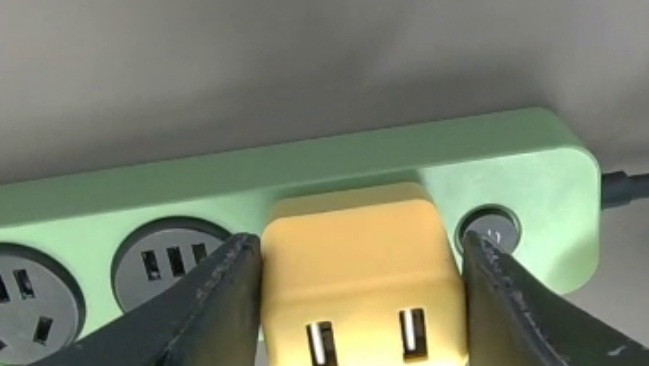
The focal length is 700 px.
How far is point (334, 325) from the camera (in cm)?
13.7
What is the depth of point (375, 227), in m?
0.155
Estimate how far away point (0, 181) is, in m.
0.200
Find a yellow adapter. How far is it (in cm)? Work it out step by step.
Pixel: (362, 331)
Endpoints: (262, 304), (458, 276)
Size in pixels = √((458 - 262)² + (304 - 276)²) = 198 px
True size ≈ 4.0 cm
Distance = focal length × true size / size in pixels = 700 × 4.0 / 198 = 14.1 cm
